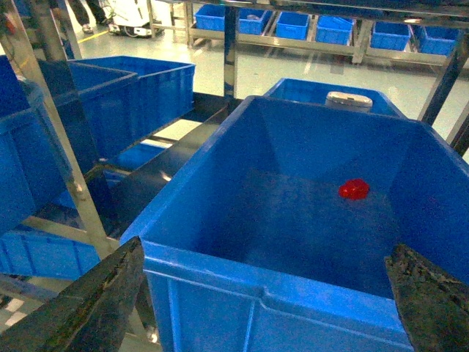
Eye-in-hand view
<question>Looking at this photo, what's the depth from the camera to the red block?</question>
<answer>60.9 centimetres</answer>
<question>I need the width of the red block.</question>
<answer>6.2 centimetres</answer>
